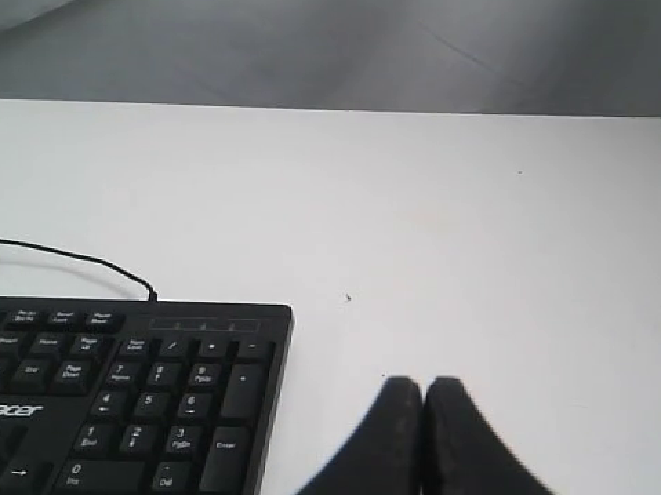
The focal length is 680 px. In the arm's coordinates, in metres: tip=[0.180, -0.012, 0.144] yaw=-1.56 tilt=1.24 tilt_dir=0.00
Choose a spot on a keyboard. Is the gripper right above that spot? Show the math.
Keyboard: at (111, 410)
Where the gripper would land: below the picture
Error right in the picture: about -0.131 m
Error up in the picture: about 0.129 m
Picture right, in the arm's axes = (cos(yaw), sin(yaw)) = (cos(-1.56), sin(-1.56)) = (0.011, -1.000)
Picture up, in the arm's axes = (-sin(yaw), cos(yaw)) = (1.000, 0.011)
Move = error right * picture right + error up * picture up = -0.131 * (0.011, -1.000) + 0.129 * (1.000, 0.011) = (0.128, 0.132) m
New position = tip + move = (0.180, -0.012) + (0.128, 0.132) = (0.308, 0.120) m
Distance to move = sqrt(0.128^2 + 0.132^2) = 0.184 m
Lined up (within 0.02 m)? 0.184 >= 0.02, so no
